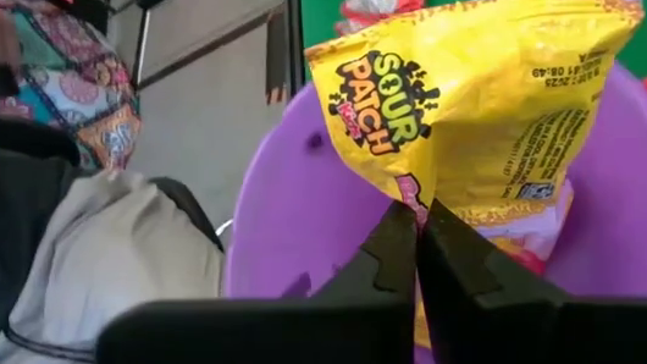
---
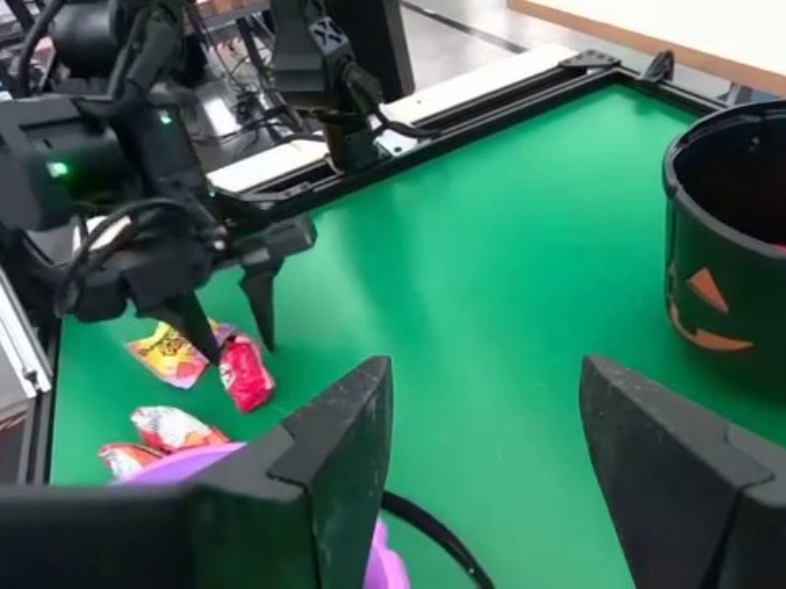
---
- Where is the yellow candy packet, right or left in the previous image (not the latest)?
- Right.
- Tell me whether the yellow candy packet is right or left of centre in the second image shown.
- Left.
